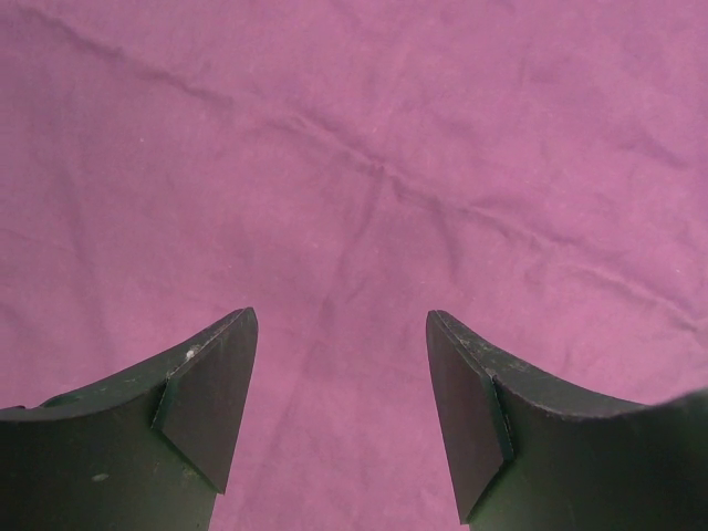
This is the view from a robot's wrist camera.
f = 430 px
Between the surface at x=659, y=372 and the surface at x=282, y=431, how far is it, in metres? Use a full sentence. -> distance from the surface at x=282, y=431 to the surface at x=659, y=372 is roughly 0.276 m
Tell me the distance between the camera and the surface at x=282, y=431. Report lengths in metres. Use a full sentence. -> From the viewpoint of this photo, the surface at x=282, y=431 is 0.302 m away.
Is the separation between the surface at x=416, y=366 and the camera under 0.12 m? -> No
So how far away from us is the surface at x=659, y=372 in this picture, in metres? Use a full sentence. -> From the viewpoint of this photo, the surface at x=659, y=372 is 0.312 m away.
